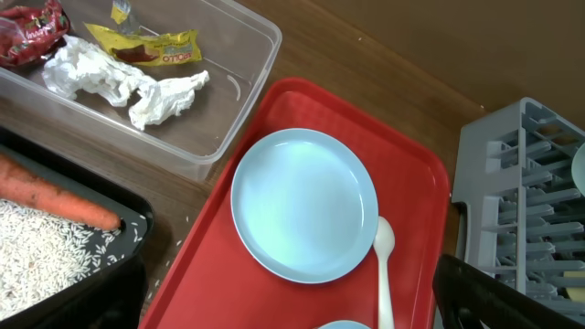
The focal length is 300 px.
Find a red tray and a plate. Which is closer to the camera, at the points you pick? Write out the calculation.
Red tray: pixel (220, 292), depth: about 30.5 cm
Plate: pixel (305, 201), depth: about 36.9 cm
Depths: 30.5 < 36.9
Closer to the camera: red tray
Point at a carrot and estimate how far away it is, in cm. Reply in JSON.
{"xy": [25, 188], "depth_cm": 26.0}
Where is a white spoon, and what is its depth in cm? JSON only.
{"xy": [385, 233], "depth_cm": 37.9}
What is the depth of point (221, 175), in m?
0.33
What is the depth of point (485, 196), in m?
0.40
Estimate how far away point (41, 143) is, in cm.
30.1
